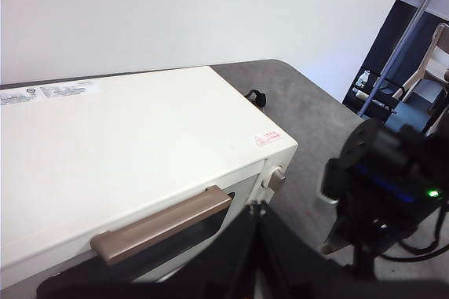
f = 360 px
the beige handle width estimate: 0.024 metres
